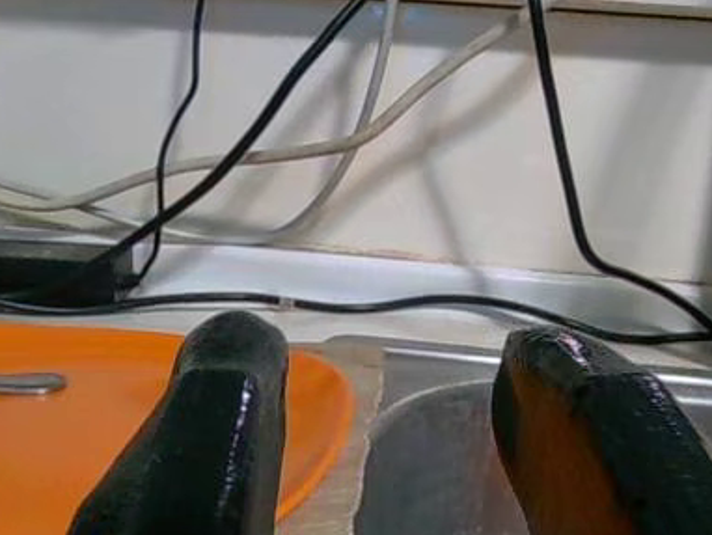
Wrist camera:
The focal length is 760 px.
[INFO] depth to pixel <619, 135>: 19.1 inches
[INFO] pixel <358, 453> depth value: 10.7 inches
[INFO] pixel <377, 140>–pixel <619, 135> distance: 6.1 inches
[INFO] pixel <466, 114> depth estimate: 19.2 inches
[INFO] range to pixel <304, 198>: 19.9 inches
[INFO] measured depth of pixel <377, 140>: 19.5 inches
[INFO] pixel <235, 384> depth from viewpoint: 3.0 inches
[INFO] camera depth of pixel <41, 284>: 18.1 inches
